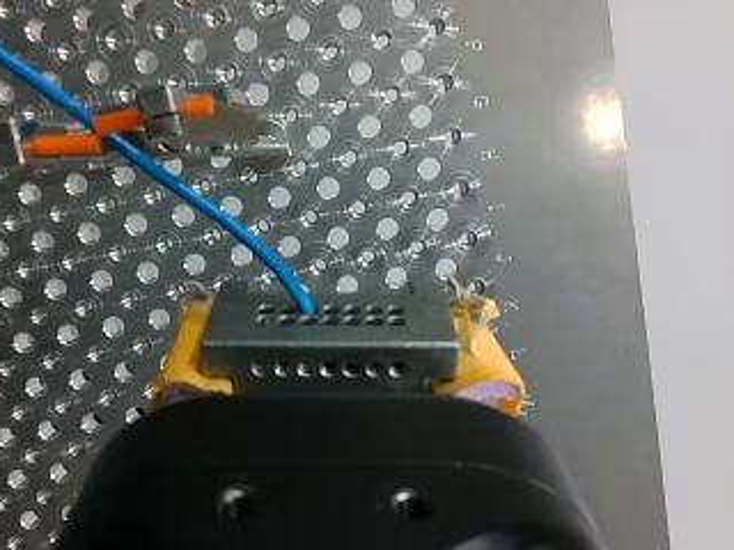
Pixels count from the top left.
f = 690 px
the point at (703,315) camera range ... 32.1 cm
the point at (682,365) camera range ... 32.4 cm
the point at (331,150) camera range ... 29.7 cm
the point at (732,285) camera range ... 31.9 cm
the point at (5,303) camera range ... 29.3 cm
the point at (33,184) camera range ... 28.4 cm
